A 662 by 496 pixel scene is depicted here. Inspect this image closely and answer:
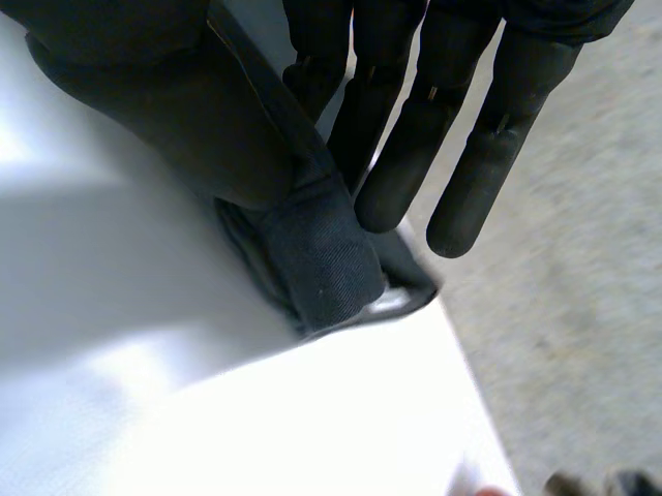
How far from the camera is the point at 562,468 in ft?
1.786

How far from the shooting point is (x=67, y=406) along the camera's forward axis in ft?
0.452

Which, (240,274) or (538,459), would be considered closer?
(240,274)

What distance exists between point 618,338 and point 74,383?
0.582m

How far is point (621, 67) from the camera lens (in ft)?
1.567

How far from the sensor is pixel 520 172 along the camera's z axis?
0.535m

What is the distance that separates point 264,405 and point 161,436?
2.47 inches

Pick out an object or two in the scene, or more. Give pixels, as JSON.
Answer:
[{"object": "cloth", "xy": [321, 257]}]

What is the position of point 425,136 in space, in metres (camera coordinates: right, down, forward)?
(0.031, -0.034, 0.129)

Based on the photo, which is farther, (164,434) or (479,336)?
(479,336)

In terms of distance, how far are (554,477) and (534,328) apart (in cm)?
24.1

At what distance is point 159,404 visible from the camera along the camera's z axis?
166 millimetres

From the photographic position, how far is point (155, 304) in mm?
183

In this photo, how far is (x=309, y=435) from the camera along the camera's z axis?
0.235 metres

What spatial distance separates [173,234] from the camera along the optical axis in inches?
8.14

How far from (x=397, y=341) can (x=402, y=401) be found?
0.061 meters

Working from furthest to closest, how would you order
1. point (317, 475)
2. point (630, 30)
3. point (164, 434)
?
point (630, 30)
point (317, 475)
point (164, 434)

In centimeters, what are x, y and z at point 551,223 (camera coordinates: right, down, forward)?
(29.1, -2.7, 52.4)
